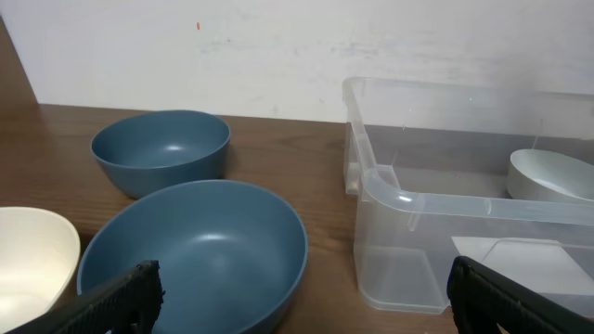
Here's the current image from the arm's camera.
Query: Estimate the distance between the camera and the blue bowl located at (160, 149).
(A) 26.4 inches (B) 18.2 inches (C) 12.5 inches (D) 38.4 inches
Result: (B)
Query: Compute the lateral displacement of the blue bowl located at (160, 149) from the center of the fingertips.
(A) 8.4 inches to the right (B) 8.4 inches to the left
Result: (B)
